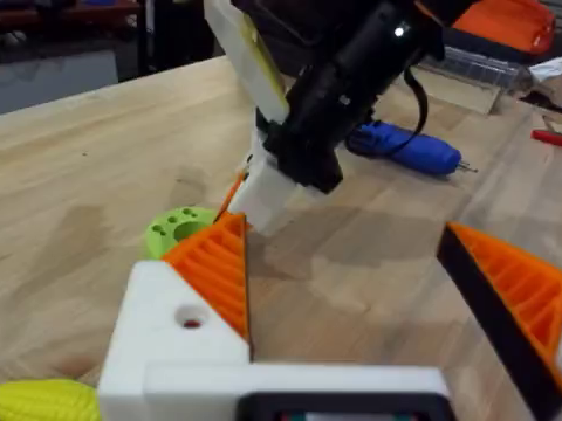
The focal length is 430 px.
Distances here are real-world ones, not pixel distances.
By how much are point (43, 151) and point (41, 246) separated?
0.174m

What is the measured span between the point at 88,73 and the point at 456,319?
153.4 centimetres

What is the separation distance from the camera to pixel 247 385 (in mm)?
117

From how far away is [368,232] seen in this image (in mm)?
476

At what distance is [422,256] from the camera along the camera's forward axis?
45.7cm

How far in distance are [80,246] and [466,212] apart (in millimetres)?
441

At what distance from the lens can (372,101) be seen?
317 mm

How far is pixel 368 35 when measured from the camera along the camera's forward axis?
0.289 meters

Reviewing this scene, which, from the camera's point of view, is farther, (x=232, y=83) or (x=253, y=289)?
(x=232, y=83)

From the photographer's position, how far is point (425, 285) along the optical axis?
0.423 meters

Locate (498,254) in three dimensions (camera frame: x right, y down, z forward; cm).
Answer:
(7.6, 1.5, 15.6)

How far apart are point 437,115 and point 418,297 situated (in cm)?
46.5

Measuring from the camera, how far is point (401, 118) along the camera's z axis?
0.742 metres

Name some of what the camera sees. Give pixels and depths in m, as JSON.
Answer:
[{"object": "yellow-green toy vegetable", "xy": [43, 401], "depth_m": 0.243}]

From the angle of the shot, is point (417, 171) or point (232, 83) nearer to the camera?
point (417, 171)

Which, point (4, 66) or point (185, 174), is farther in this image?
point (4, 66)

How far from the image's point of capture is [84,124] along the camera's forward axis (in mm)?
565

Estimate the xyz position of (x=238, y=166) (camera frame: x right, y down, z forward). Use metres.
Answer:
(-0.055, -0.056, 0.540)
